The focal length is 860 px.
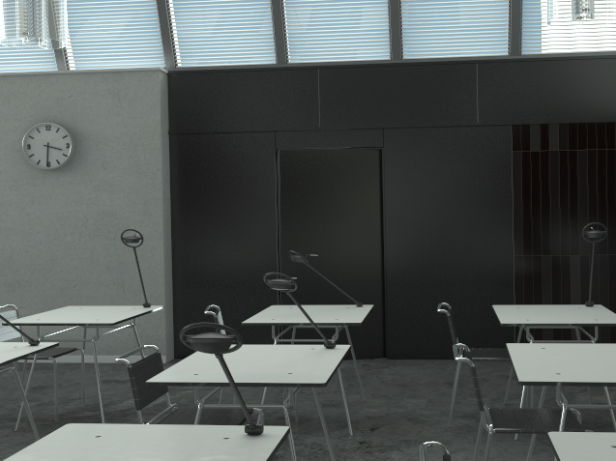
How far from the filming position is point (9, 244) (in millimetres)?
7605

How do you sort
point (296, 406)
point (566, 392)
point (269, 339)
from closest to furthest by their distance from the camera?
point (296, 406)
point (566, 392)
point (269, 339)

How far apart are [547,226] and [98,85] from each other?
4.01 metres

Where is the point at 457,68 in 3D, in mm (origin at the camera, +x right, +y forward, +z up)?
(1264, 7167, 1371)

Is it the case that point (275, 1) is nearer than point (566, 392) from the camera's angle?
No

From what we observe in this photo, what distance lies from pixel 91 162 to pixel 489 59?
11.5ft

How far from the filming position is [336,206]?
7.29 meters

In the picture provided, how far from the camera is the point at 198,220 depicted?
24.8 ft

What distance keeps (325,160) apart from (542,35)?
210 cm

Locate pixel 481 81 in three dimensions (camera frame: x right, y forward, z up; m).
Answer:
(1.46, 7.14, 1.25)

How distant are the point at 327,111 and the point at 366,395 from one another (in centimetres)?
258

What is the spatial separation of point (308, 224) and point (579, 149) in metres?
2.35

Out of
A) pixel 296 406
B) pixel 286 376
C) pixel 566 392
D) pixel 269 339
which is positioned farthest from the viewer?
pixel 269 339

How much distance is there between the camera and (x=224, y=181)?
7.51 meters

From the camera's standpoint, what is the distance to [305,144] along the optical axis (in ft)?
24.3

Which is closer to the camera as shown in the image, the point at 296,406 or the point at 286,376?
the point at 286,376

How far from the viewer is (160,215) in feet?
24.2

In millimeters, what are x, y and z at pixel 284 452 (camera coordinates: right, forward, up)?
(-123, 4640, -1195)

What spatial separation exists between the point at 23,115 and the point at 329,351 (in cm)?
471

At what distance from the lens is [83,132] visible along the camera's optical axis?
294 inches

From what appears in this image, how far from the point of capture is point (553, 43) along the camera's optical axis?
7.06 m

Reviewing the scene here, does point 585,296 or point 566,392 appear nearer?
point 566,392

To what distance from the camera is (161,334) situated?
7425mm
